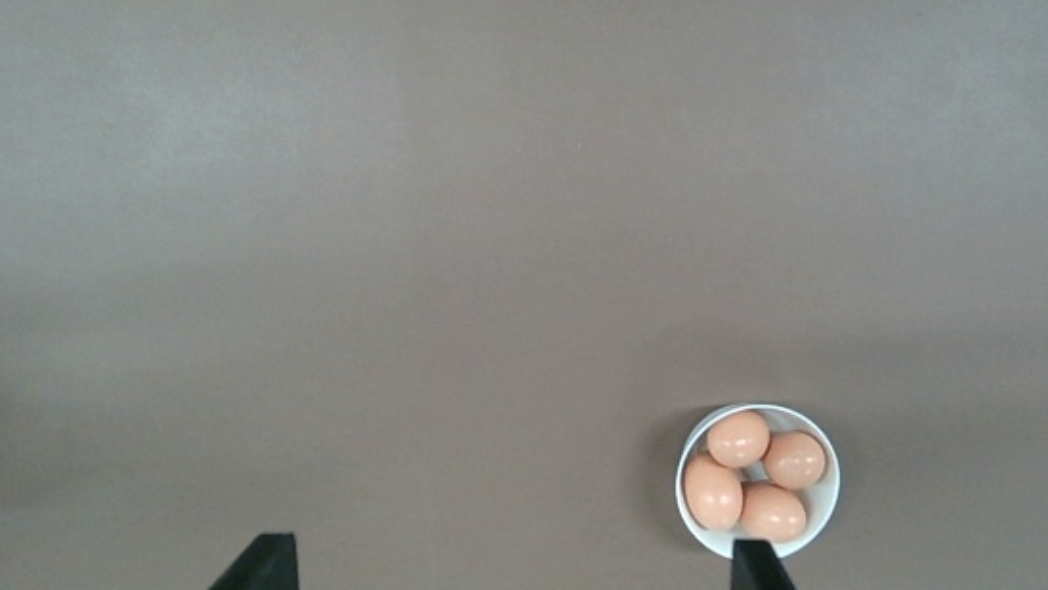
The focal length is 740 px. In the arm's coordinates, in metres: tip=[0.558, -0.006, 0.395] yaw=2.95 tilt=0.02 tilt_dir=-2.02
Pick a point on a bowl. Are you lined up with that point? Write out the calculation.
Bowl: pixel (821, 493)
Where the gripper would land: (547, 315)
Gap right in the picture ≈ 0.196 m
Gap up in the picture ≈ -0.125 m
Picture right, in the arm's axes = (cos(yaw), sin(yaw)) = (cos(2.95), sin(2.95)) = (-0.982, 0.190)
Picture up, in the arm's axes = (-sin(yaw), cos(yaw)) = (-0.190, -0.982)
Move = gap right × picture right + gap up × picture up = 0.196 × (-0.982, 0.190) + (-0.125) × (-0.190, -0.982) = (-0.169, 0.160) m
Goal = tip + move = (0.558, -0.006) + (-0.169, 0.160) = (0.389, 0.154) m
Length of the move = √((-0.169)² + 0.160²) = 0.233 m
Lined up (within 0.02 m)? 0.233 ≥ 0.02, so no
